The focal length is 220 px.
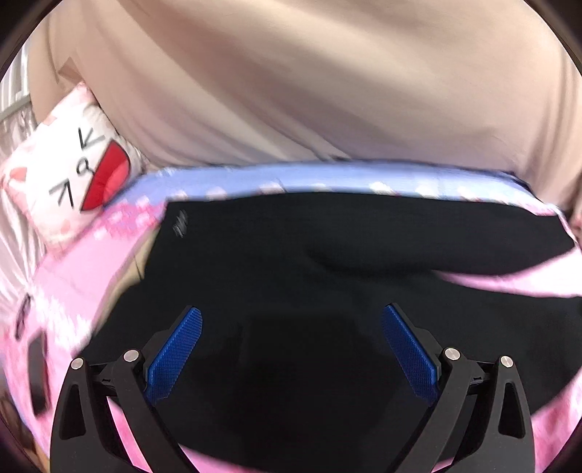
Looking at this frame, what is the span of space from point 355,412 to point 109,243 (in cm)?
46.7

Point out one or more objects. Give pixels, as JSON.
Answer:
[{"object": "white cat-face pillow", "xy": [68, 170]}, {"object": "pink patterned bedsheet", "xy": [72, 284]}]

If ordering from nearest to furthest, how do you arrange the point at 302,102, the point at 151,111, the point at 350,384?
the point at 350,384
the point at 302,102
the point at 151,111

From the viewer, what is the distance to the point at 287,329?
179 millimetres

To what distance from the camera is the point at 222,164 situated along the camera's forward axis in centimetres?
46.5

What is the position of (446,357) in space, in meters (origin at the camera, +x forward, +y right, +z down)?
(0.063, 0.058, 0.043)

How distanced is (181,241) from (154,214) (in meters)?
0.18

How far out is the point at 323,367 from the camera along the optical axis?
0.16 metres

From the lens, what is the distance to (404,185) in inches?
14.01

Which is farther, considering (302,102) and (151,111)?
(151,111)

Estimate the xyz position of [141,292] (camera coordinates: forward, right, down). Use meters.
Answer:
(0.204, -0.166, 0.053)

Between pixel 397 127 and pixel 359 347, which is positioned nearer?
pixel 359 347

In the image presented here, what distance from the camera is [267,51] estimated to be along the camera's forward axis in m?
0.22

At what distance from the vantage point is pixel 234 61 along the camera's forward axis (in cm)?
24.5

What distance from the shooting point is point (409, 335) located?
0.08 m

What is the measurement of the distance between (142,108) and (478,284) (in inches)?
25.15

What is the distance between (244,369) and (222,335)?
3.7cm

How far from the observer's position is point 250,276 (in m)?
0.21
